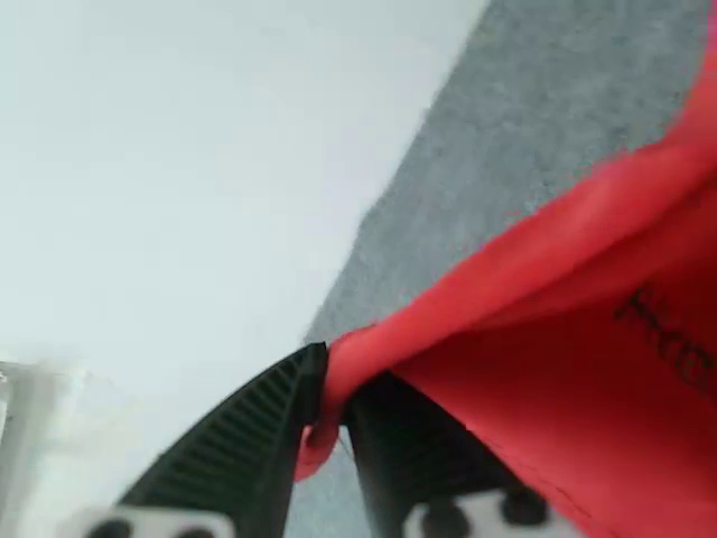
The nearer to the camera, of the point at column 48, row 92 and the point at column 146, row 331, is the point at column 48, row 92.
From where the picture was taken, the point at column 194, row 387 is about 21.4 in away.
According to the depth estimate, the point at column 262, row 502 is 3.3 in from the camera.
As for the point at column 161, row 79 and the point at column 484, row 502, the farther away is the point at column 161, row 79.
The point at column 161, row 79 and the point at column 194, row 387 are 12.5 in apart.
